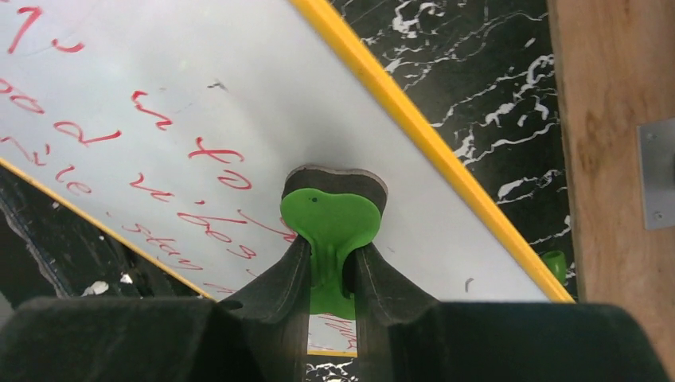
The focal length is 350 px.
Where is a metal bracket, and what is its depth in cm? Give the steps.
Location: (657, 131)
Opposite edges: (656, 122), (656, 228)
Apparent size = 228 - 122 = 106 px
Actual size: about 9.9 cm
Depth = focal length * actual size / apparent size = 350 * 9.9 / 106 = 32.7 cm
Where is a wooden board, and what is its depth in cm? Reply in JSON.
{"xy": [612, 33], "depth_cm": 29.7}
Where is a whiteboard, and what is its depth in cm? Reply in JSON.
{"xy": [174, 99], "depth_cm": 14.1}
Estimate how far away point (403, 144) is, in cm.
12.5
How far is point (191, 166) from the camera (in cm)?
17.2
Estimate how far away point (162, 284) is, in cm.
34.6
